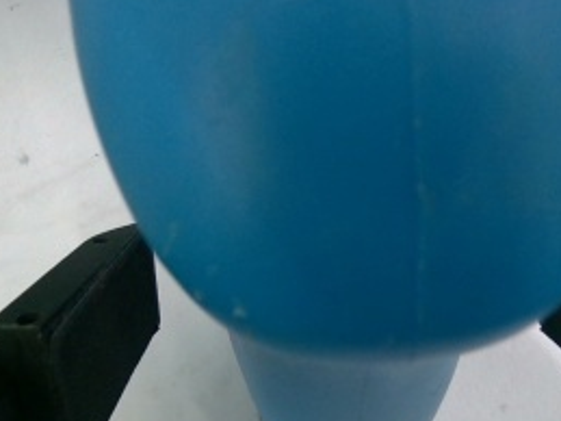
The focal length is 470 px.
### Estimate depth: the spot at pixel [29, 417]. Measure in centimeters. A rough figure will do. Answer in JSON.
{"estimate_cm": 7}

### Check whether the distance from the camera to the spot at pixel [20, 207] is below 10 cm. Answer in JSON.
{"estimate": false}

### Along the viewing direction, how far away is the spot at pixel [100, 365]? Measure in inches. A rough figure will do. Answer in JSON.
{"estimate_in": 3}

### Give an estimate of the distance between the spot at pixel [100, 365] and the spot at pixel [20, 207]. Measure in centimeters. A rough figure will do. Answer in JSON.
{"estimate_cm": 18}

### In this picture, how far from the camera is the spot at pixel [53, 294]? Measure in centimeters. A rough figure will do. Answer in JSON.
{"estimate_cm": 7}

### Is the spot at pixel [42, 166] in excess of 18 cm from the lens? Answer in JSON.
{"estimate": true}

